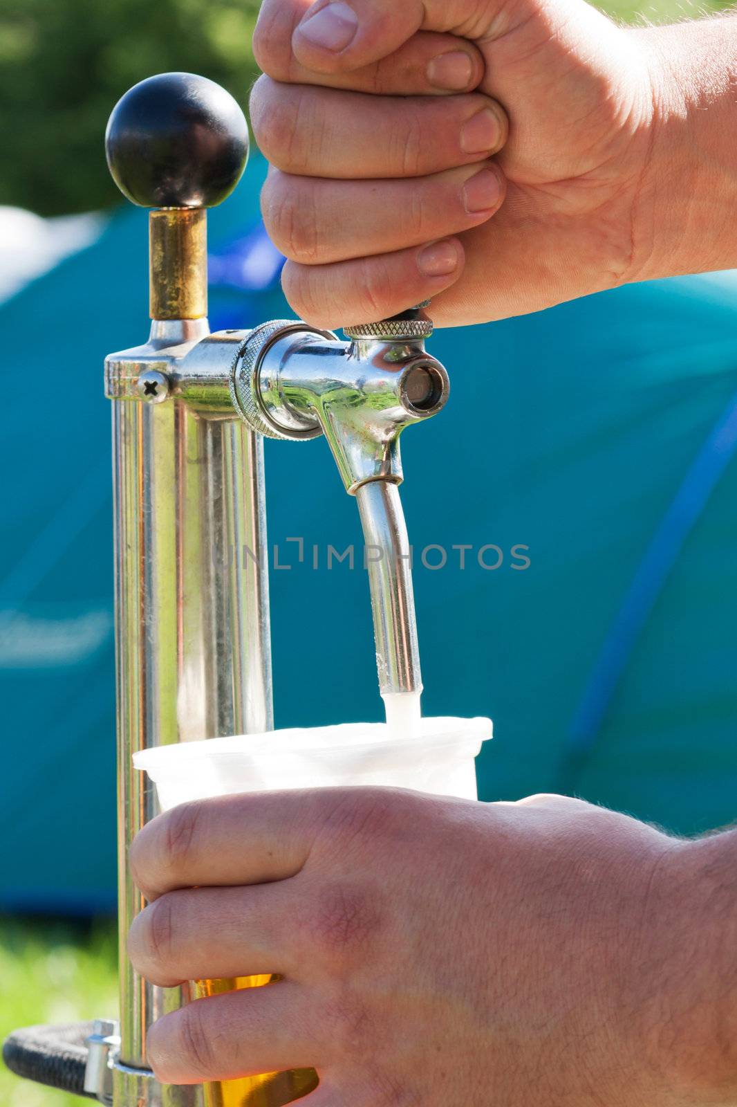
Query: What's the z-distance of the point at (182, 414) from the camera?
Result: 640 mm
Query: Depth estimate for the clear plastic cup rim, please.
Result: 556 mm
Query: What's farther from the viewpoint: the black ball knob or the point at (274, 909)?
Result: The black ball knob
